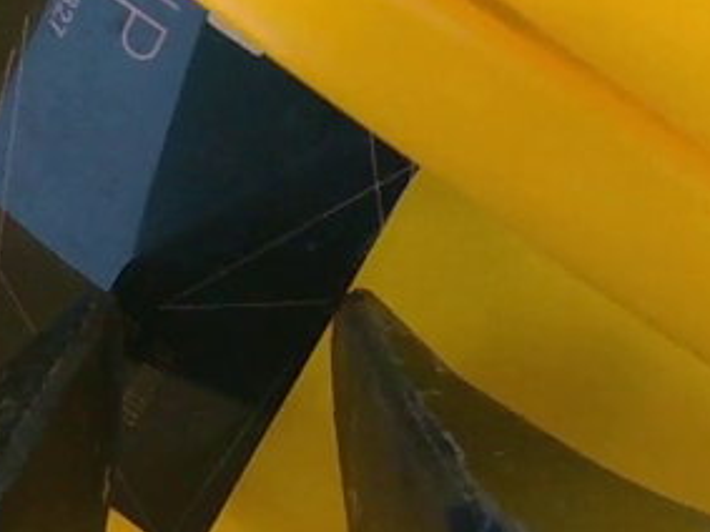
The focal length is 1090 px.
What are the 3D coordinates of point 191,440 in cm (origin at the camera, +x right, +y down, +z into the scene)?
(-2.4, 2.5, 16.0)

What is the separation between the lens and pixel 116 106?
5.77 inches

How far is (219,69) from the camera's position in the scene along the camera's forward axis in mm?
141

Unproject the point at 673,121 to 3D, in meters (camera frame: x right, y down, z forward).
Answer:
(0.018, -0.009, 0.065)

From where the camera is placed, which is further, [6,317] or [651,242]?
[6,317]

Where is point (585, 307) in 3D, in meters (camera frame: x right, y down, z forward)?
(0.030, 0.005, 0.149)

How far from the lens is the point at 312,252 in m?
0.148

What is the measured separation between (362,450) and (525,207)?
59mm

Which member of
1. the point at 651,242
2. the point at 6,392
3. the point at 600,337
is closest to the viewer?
the point at 651,242

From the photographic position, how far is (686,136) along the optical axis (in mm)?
65

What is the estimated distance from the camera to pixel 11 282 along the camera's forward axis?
160 millimetres

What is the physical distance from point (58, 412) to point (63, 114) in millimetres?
62

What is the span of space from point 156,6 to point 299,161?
2.8cm

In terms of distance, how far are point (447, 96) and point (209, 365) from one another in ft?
0.313

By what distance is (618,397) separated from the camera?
0.500ft

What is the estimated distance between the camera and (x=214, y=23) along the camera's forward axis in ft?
0.450

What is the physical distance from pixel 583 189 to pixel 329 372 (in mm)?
97

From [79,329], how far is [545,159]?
74 millimetres

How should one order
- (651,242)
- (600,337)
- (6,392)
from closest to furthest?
(651,242) → (6,392) → (600,337)

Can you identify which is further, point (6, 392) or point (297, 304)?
point (297, 304)

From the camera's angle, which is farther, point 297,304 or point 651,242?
point 297,304

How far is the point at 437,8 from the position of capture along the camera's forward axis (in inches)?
2.58

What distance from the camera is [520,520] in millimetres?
74
